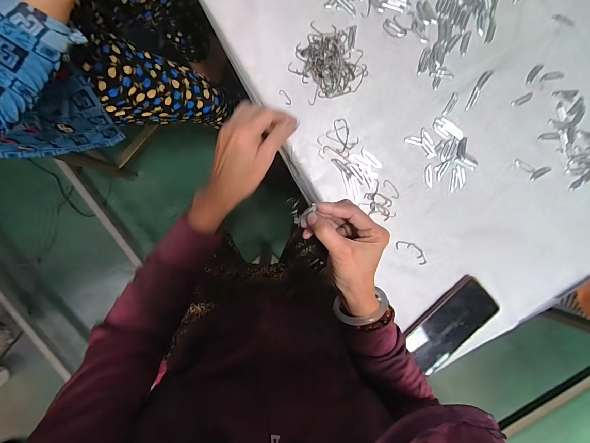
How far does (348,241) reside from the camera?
11.97 inches

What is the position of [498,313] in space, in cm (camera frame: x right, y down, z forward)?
(33.3, 15.0, 48.5)

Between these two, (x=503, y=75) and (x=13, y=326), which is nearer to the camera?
(x=503, y=75)

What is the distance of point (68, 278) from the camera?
123.9 cm

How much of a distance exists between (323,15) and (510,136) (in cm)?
35.0

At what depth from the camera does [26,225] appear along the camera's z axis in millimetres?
1189

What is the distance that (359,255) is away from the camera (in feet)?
1.000

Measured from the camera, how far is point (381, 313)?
339 millimetres

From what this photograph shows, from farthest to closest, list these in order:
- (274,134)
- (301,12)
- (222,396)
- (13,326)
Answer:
(13,326)
(301,12)
(274,134)
(222,396)

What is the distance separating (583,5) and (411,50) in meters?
0.282

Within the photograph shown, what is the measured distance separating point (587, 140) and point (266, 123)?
51.8 centimetres

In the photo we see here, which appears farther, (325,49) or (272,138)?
(325,49)

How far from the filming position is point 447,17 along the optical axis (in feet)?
1.470

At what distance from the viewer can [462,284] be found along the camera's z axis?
0.476 meters

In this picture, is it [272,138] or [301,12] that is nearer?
[272,138]

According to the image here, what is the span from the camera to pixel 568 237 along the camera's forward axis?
1.598 ft

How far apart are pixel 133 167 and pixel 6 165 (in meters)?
0.479

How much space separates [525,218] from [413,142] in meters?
0.228

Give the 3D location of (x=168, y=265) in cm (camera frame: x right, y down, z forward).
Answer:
(-14.3, 5.0, 33.6)

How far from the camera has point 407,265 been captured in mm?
475

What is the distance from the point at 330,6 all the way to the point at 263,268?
1.526 ft

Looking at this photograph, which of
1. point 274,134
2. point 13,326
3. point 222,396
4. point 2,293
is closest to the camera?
point 222,396

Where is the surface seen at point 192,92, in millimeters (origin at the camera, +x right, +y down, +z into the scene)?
(-222, -280, 642)
